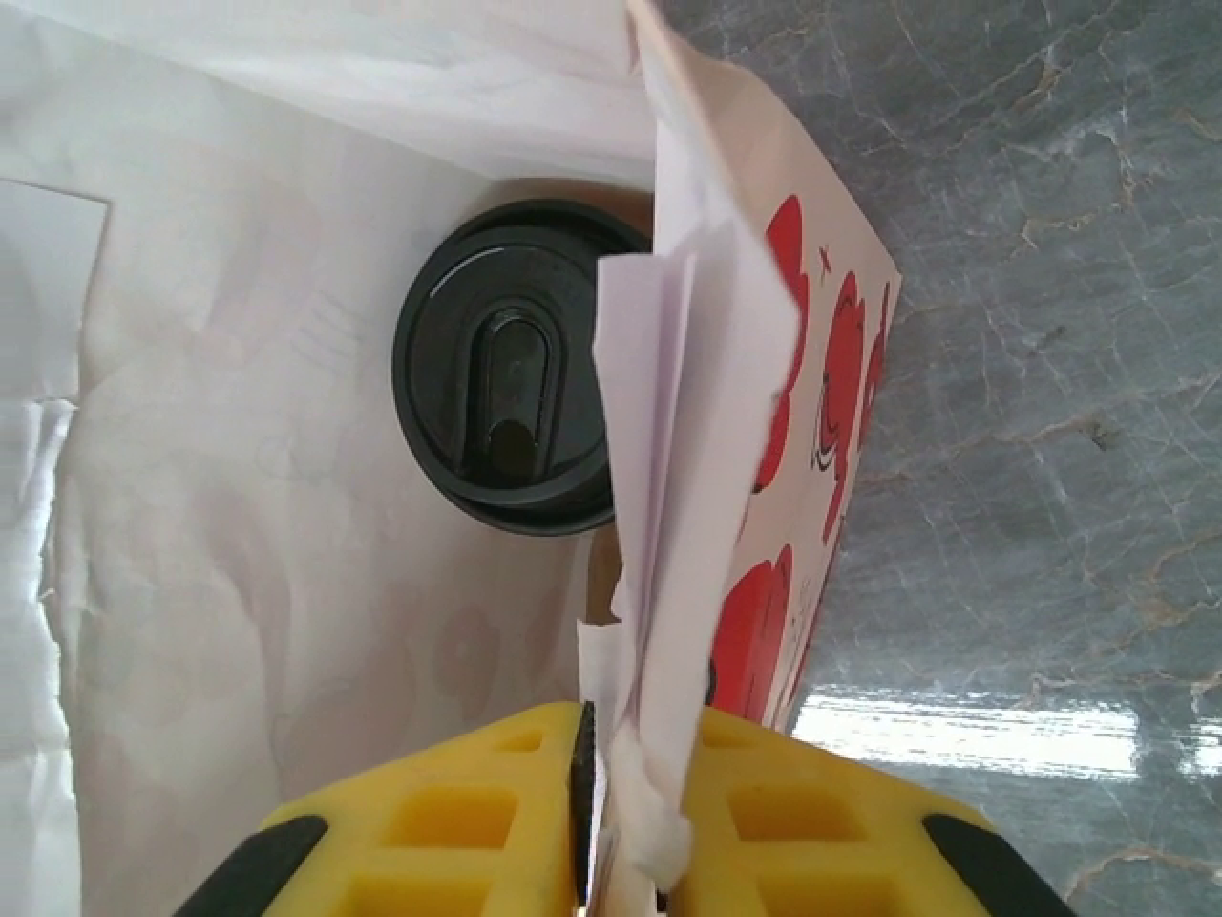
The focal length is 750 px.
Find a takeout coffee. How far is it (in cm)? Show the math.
Location: (499, 405)
Endpoints: (490, 522), (533, 201)
Apparent size = sqrt((533 - 490)^2 + (522 - 201)^2) = 324 px
Real size ≈ 8.6 cm
Distance = focal length * real size / apparent size = 750 * 8.6 / 324 = 19.9 cm
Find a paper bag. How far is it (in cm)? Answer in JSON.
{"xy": [277, 612], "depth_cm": 20.1}
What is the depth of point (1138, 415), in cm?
25.1
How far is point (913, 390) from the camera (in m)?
0.279
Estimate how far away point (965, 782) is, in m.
0.285
